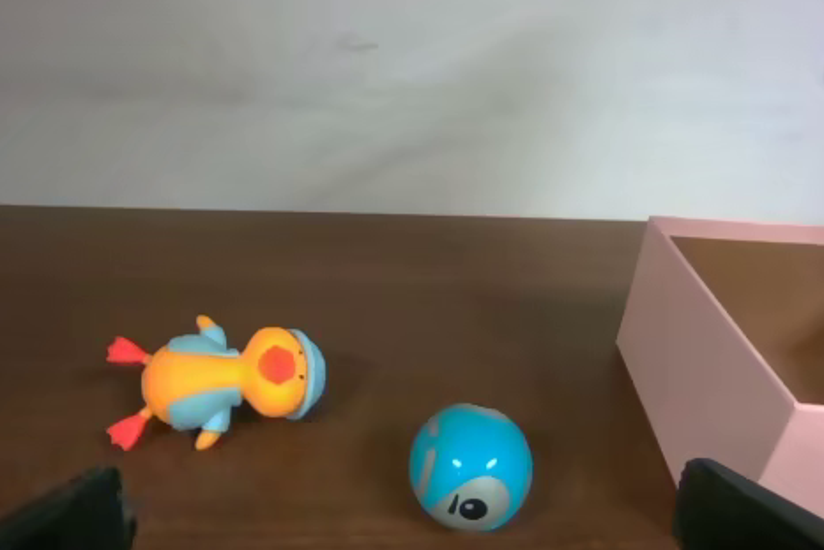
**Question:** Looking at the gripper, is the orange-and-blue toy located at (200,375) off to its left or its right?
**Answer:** Should be left.

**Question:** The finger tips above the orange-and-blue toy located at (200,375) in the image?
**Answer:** No.

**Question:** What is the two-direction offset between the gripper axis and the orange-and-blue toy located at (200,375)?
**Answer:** Shift 113 mm to the left and 107 mm down.

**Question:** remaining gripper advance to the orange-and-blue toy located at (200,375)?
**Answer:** Looks like 188 mm.

